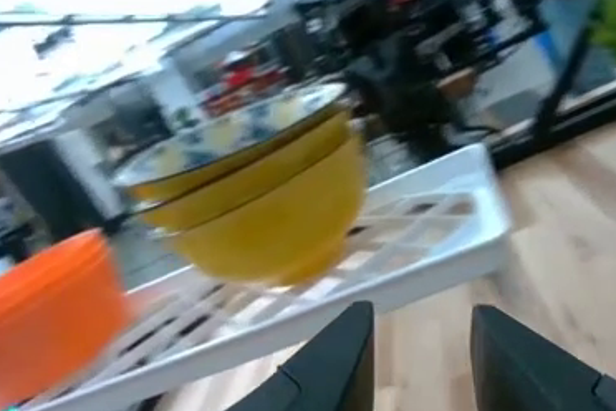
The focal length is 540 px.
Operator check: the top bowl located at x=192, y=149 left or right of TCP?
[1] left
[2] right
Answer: 1
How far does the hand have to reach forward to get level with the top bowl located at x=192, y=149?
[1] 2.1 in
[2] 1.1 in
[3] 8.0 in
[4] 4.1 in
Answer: 3
